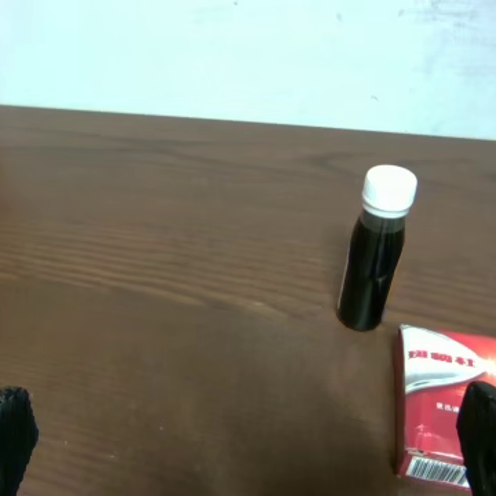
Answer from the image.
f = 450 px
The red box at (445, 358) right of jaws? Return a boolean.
true
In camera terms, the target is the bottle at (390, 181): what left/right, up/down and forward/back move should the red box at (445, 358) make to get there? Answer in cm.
3.4 to the left, then 10.2 up, then 0.5 back
